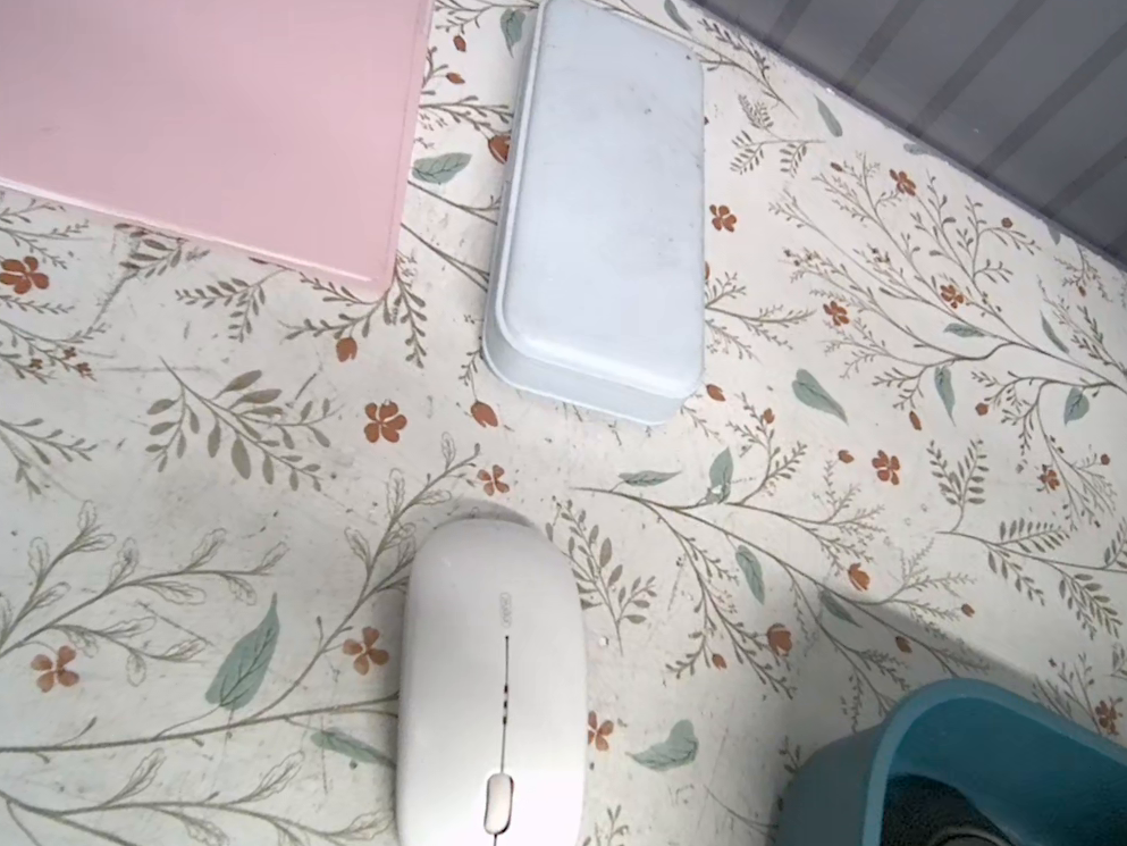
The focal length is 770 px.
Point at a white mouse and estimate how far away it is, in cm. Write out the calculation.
Position in the image: (490, 711)
Edges: (397, 706), (587, 711)
Span in the image = √((587 - 397)² + (711 - 706)²) = 190 px
Actual span ≈ 5.8 cm
Distance = focal length × actual span / span in the image = 770 × 5.8 / 190 = 23.5 cm
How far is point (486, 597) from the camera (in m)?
0.24
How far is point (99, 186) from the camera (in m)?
0.28
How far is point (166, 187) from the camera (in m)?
0.28
